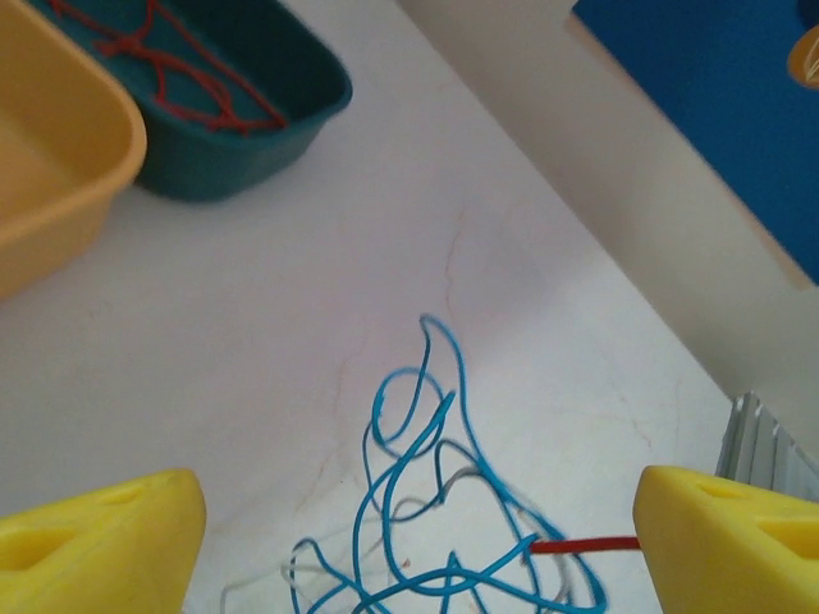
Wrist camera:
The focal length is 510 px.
Input: Is a left pan the correct fix for the teal bin at (197, 160) being off-centre?
Output: yes
Input: If the robot shifts sideways to the camera's right, does it go toward or away from the smooth orange tray at (72, 128)?
Output: away from
